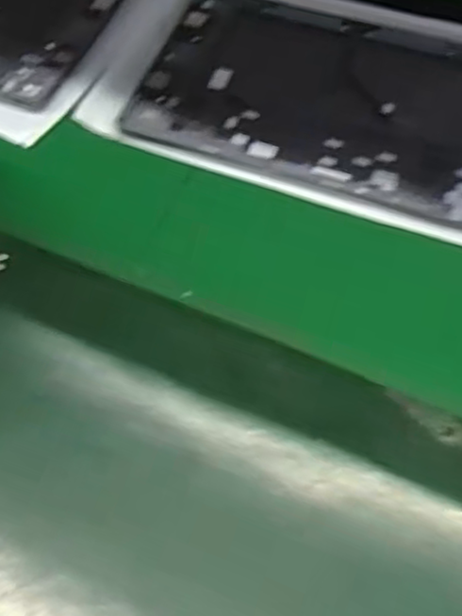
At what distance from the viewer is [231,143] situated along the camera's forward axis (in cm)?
44.3

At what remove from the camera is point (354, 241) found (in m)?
0.529

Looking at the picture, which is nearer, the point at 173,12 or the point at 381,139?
the point at 381,139

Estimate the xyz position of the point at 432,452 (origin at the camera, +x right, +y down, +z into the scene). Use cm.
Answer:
(9.2, 6.4, 34.3)

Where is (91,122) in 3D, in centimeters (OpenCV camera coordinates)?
(-9.2, -12.3, 44.3)

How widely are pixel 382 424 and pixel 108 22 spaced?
0.342 meters

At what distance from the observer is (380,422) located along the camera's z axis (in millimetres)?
346

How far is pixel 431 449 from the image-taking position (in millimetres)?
344

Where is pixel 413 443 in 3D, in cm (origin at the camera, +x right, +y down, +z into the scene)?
(8.4, 6.0, 34.4)

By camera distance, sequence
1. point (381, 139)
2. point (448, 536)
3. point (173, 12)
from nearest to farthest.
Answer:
point (448, 536) < point (381, 139) < point (173, 12)

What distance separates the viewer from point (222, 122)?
454mm

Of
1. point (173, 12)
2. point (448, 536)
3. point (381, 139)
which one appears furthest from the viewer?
point (173, 12)

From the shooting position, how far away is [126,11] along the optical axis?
1.627 ft

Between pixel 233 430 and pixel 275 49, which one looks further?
pixel 275 49

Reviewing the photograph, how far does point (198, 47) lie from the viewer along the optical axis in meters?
0.488

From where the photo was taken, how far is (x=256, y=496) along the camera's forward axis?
33.9cm

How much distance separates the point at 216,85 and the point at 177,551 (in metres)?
0.298

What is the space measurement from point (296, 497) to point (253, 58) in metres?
0.303

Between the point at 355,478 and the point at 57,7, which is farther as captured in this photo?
the point at 57,7

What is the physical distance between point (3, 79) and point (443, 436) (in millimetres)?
355

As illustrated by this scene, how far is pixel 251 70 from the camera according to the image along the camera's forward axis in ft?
1.579

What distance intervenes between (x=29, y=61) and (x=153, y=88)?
0.095 meters

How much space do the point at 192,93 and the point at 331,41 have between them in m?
0.119
